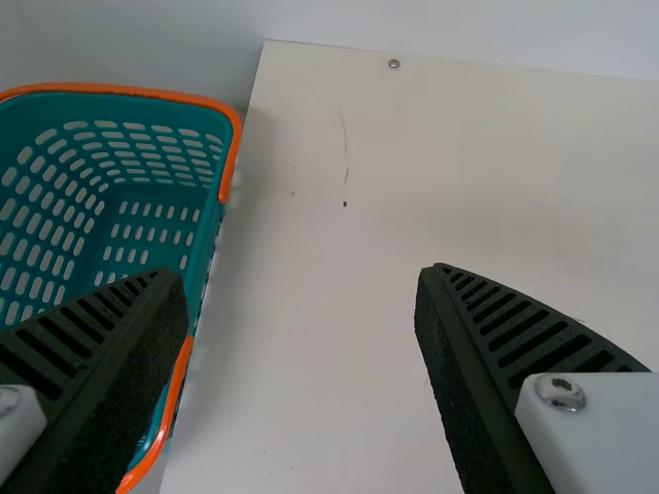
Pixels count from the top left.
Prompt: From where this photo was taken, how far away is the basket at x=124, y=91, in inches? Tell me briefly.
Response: In camera coordinates, the basket at x=124, y=91 has a depth of 15.7 inches.

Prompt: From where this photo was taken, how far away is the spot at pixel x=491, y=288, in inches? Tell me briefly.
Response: In camera coordinates, the spot at pixel x=491, y=288 has a depth of 4.0 inches.

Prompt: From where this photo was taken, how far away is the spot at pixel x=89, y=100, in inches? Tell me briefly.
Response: In camera coordinates, the spot at pixel x=89, y=100 has a depth of 15.8 inches.

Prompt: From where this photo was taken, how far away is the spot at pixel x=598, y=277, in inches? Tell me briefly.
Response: In camera coordinates, the spot at pixel x=598, y=277 has a depth of 15.8 inches.

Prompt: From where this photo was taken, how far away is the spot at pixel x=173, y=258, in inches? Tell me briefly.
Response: In camera coordinates, the spot at pixel x=173, y=258 has a depth of 19.9 inches.

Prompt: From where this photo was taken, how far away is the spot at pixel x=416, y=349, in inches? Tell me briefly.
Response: In camera coordinates, the spot at pixel x=416, y=349 has a depth of 14.6 inches.

